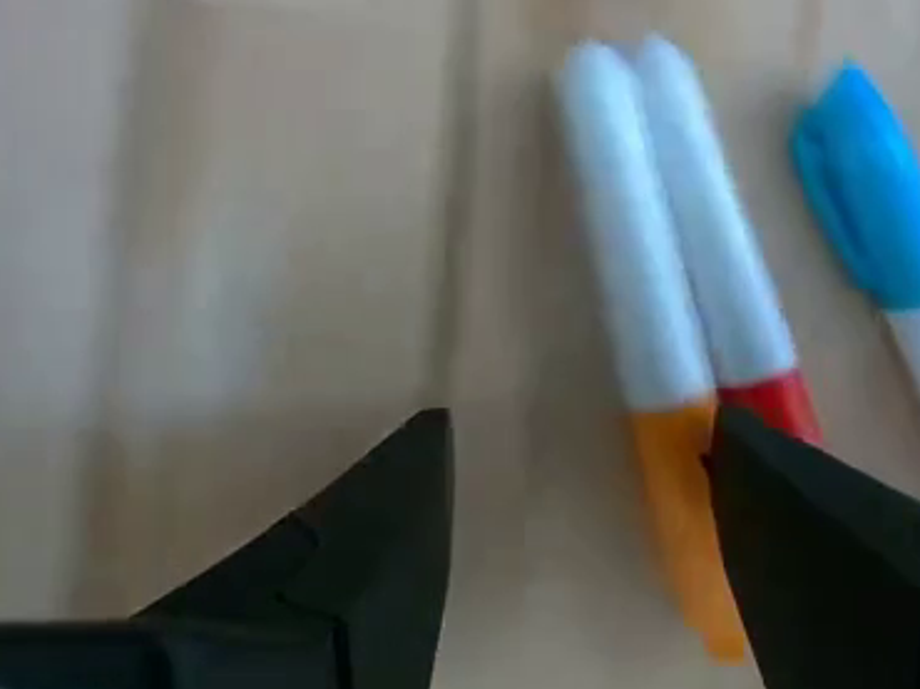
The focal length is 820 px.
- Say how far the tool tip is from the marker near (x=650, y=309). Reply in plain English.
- 2.1cm from the fingertips.
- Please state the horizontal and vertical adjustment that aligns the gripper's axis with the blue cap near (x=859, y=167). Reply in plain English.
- Move 4.0cm to the right and 3.4cm up.
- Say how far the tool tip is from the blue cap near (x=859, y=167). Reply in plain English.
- 5.8cm from the fingertips.
